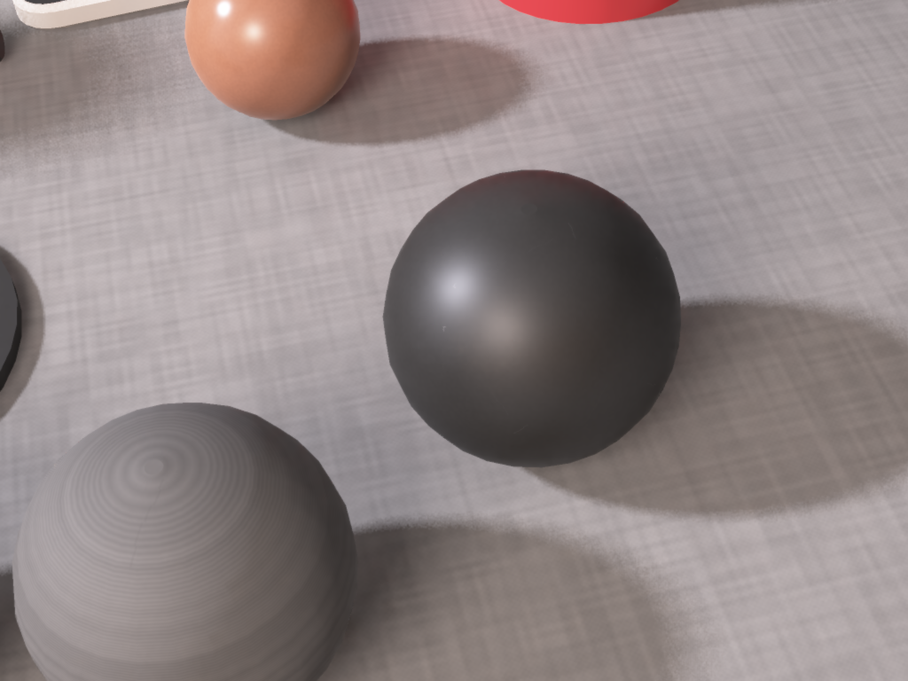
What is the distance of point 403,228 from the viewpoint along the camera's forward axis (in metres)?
0.343

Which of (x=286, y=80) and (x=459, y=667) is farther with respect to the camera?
(x=286, y=80)

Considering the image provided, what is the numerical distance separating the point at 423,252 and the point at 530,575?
64 millimetres

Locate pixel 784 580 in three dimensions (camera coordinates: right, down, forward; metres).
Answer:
(0.061, 0.044, 0.273)

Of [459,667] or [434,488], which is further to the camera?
[434,488]

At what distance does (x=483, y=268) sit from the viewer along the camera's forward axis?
0.844 feet

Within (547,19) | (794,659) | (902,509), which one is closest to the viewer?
(794,659)

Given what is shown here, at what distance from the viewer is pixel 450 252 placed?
0.262m

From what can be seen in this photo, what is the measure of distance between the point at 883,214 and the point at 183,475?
0.186m

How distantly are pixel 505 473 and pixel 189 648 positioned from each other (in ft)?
0.297

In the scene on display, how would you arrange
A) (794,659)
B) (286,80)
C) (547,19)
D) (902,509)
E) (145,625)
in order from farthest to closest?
1. (547,19)
2. (286,80)
3. (902,509)
4. (794,659)
5. (145,625)

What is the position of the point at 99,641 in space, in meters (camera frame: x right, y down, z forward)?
(-0.053, 0.045, 0.221)

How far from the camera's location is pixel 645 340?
262mm

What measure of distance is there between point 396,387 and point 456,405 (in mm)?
48

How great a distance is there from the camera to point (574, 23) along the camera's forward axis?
0.394m

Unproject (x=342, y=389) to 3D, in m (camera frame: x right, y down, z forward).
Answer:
(-0.023, 0.010, 0.311)

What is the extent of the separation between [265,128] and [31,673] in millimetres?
156

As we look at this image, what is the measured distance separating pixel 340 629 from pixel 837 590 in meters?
0.094

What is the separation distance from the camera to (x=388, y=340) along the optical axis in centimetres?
27.5

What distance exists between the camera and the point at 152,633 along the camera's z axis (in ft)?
0.721

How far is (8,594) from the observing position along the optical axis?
28.0 centimetres

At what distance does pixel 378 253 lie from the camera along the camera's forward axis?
1.110 feet
